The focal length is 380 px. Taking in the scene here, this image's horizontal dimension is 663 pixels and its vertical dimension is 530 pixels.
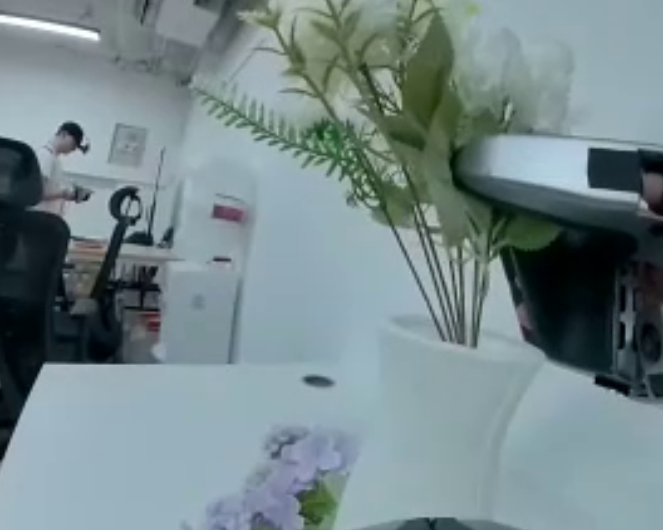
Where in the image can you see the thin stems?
[453,287]

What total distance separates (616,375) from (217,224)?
1.707 meters

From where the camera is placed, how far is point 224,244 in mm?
1752

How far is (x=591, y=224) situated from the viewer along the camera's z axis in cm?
13.7

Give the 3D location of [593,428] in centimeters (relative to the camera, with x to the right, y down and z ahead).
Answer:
(32.2, 19.8, 36.6)

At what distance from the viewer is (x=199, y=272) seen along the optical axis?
1.667m

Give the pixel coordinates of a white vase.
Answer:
[433, 420]

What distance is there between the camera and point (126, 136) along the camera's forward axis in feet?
18.276

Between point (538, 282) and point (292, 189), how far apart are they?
127.0 cm

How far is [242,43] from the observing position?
3.041 meters

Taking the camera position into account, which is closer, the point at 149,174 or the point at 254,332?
the point at 254,332

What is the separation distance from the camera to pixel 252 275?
5.362 ft

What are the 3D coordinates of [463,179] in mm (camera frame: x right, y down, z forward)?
(56, -39, 161)

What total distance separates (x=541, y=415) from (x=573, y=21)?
63.7 cm

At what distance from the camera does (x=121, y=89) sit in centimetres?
535.1

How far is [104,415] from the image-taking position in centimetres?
50.6

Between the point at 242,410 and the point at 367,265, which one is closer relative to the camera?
the point at 242,410

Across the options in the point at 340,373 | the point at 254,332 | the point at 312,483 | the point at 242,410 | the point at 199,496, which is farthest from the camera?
the point at 254,332

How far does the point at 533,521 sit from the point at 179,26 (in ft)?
15.168
